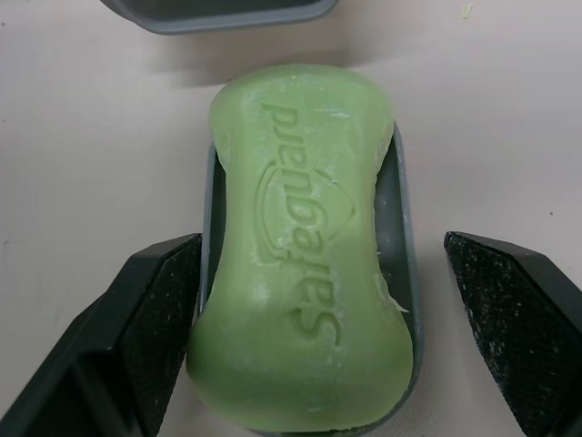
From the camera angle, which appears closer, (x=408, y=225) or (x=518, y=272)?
(x=518, y=272)

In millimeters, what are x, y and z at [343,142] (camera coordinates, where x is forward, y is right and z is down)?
(83, 12, -18)

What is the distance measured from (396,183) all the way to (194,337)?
0.215ft

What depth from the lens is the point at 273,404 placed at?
6.7cm

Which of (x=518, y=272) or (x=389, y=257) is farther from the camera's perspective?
(x=389, y=257)

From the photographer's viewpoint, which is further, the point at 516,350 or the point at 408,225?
the point at 408,225

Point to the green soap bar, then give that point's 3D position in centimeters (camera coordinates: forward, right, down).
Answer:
(306, 246), at (7.4, 0.3, 0.5)

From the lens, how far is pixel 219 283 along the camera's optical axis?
0.077 metres

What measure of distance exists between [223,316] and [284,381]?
18 millimetres

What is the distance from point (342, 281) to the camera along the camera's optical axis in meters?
0.072

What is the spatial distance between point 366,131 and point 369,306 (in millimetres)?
41

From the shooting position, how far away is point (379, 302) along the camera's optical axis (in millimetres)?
72

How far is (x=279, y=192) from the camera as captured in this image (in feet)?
0.257

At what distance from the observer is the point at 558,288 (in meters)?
0.063

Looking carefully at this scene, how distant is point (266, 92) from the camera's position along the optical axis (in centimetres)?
8.7

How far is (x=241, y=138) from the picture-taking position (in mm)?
85

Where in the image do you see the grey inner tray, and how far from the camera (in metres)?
[406, 228], 0.095 metres

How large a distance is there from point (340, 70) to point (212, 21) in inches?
1.51

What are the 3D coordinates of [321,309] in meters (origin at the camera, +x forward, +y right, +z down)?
(0.070, 0.006, 0.017)
